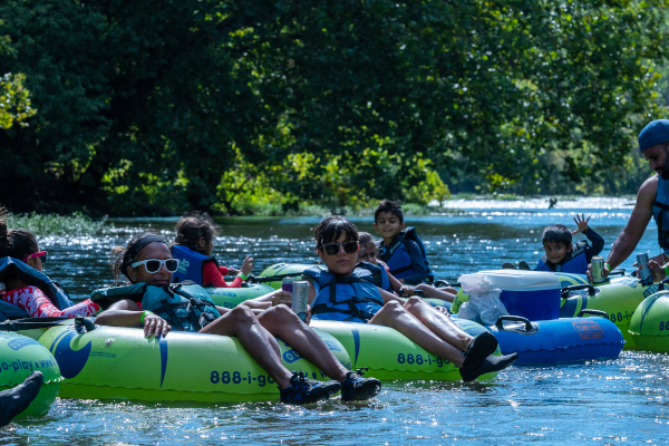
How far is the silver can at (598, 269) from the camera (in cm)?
1348.4
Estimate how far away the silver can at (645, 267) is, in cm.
1300.0
